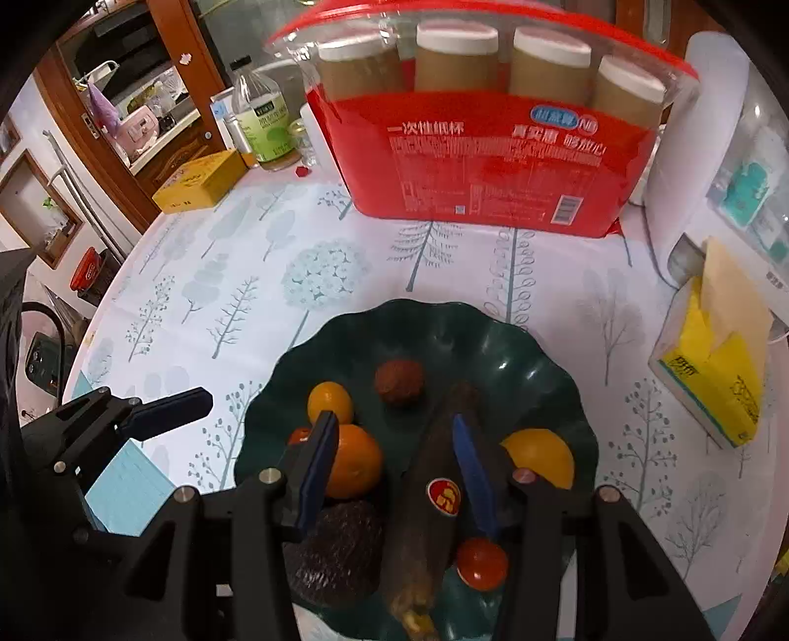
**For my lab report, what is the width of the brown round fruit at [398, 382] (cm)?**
3.2 centimetres

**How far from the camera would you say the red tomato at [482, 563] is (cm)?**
13.1 centimetres

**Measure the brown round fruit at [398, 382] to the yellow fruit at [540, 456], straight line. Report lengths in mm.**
96 millimetres

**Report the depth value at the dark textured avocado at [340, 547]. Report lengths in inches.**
4.9 inches

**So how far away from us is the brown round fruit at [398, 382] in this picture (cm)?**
18.8 centimetres

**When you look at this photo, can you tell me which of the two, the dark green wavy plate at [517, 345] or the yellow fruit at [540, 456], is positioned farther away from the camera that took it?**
The dark green wavy plate

